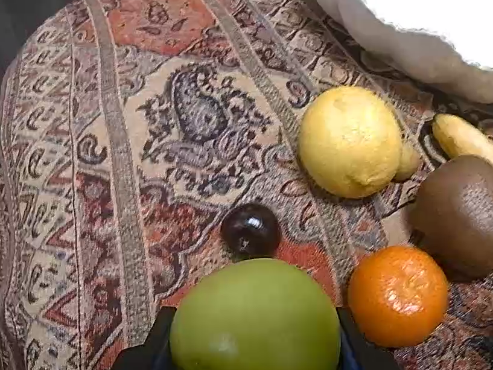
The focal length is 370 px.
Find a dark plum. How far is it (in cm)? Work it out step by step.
Position in the image: (250, 229)
Opposite edges: (220, 234), (281, 228)
Apparent size = √((281 - 220)² + (234 - 228)²) = 61 px
Physical size ≈ 2.8 cm
Distance from the camera = focal length · physical size / apparent size = 370 · 2.8 / 61 = 17.0 cm
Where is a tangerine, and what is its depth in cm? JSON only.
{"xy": [397, 294], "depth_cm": 14.0}
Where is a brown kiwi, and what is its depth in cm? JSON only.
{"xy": [470, 215], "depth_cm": 15.3}
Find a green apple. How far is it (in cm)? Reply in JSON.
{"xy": [256, 340], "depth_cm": 8.7}
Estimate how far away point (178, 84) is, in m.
0.241
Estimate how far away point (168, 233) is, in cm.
18.3
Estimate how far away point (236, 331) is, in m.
0.088
